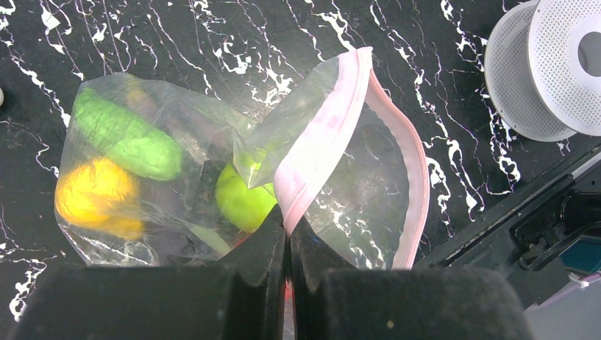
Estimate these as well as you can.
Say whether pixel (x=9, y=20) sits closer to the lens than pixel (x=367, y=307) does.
nope

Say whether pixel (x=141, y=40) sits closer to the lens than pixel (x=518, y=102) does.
yep

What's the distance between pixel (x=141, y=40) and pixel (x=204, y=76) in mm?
75

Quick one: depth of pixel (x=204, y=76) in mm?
355

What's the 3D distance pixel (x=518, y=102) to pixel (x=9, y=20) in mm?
601

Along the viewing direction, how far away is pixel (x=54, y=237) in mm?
317

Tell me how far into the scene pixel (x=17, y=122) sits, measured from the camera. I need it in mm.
313

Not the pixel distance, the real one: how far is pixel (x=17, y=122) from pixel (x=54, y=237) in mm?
123

